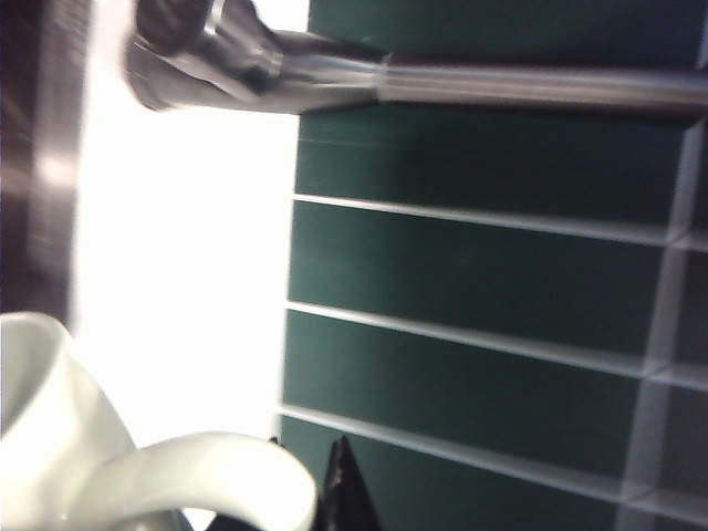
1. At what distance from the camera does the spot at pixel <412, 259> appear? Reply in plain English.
Seen from the camera, the spot at pixel <412, 259> lies at a depth of 33.3 centimeters.
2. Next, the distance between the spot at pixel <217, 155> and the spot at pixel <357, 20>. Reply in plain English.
The segment joining the spot at pixel <217, 155> and the spot at pixel <357, 20> has a length of 13.1 centimeters.
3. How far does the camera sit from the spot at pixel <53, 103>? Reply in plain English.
The spot at pixel <53, 103> has a depth from the camera of 23.0 centimeters.
